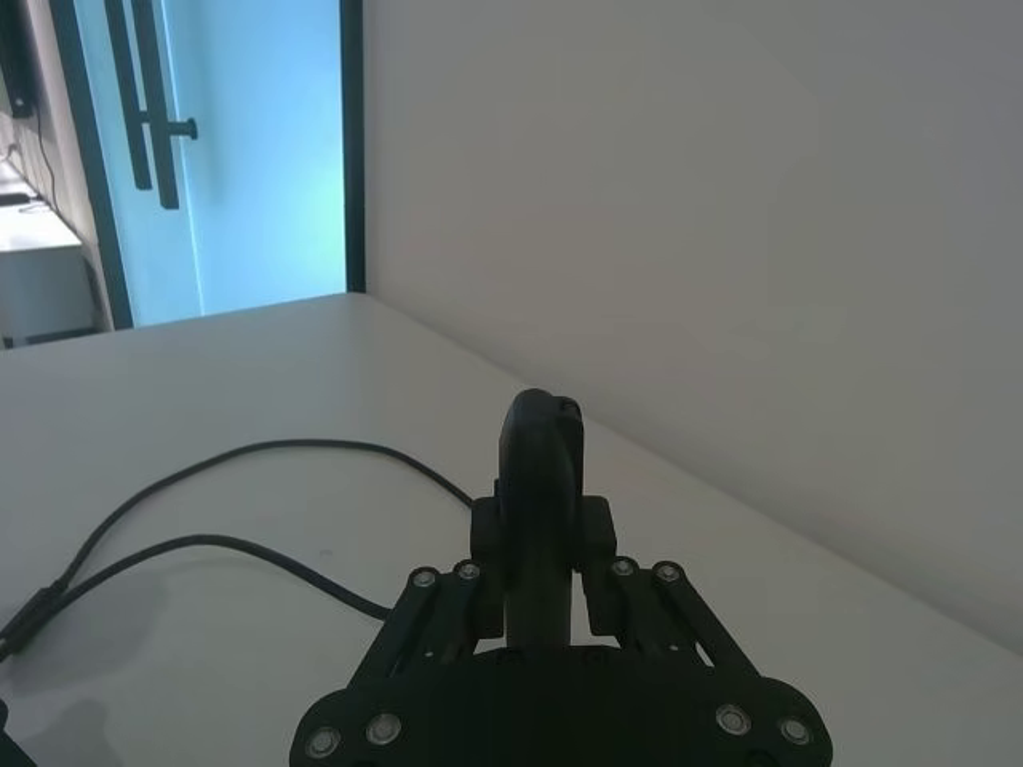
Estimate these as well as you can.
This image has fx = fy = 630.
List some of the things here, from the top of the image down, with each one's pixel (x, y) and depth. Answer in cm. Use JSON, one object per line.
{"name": "frosted glass door", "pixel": [254, 216], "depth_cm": 101.3}
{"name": "white cabinet", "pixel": [45, 293], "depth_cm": 180.0}

